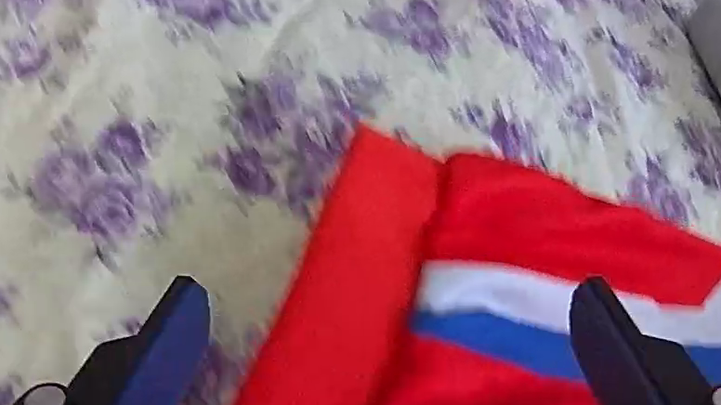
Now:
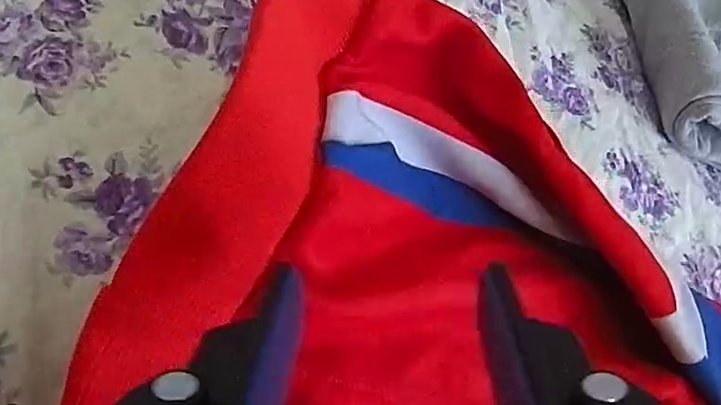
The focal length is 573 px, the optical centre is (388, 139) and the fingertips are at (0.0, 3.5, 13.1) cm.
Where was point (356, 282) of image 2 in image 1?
out of view
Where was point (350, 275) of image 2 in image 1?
out of view
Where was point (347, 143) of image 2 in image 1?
[439, 313]
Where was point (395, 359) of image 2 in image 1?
out of view
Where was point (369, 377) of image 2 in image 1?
out of view
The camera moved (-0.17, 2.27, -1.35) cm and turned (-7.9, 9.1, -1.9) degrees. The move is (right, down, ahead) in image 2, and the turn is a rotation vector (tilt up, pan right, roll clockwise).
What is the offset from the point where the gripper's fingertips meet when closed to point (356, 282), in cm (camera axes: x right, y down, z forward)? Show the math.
In image 1: out of view, so can't triangulate
Depth by eye ≈ 16.5 cm
Right of the camera = (x − centre x) × depth / focal length = (356 − 388) × 16.5 / 573 = -0.9 cm
Down from the camera = (y − centre y) × depth / focal length = (282 − 139) × 16.5 / 573 = 4.1 cm
Offset = (right, down, depth) − fingertips = (-0.9, 4.1, 16.5) − (0.0, 3.5, 13.1) = (-0.9, 0.6, 3.4) cm
If I closed now, would that point be between the fingertips? no
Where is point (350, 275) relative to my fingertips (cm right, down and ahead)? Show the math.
In image 1: out of view, so can't triangulate
Depth by eye ≈ 16.7 cm
Right of the camera = (x − centre x) × depth / focal length = (350 − 388) × 16.7 / 573 = -1.1 cm
Down from the camera = (y − centre y) × depth / focal length = (275 − 139) × 16.7 / 573 = 4.0 cm
Offset = (right, down, depth) − fingertips = (-1.1, 4.0, 16.7) − (0.0, 3.5, 13.1) = (-1.1, 0.5, 3.6) cm
If I closed now, would that point be between the fingertips? no
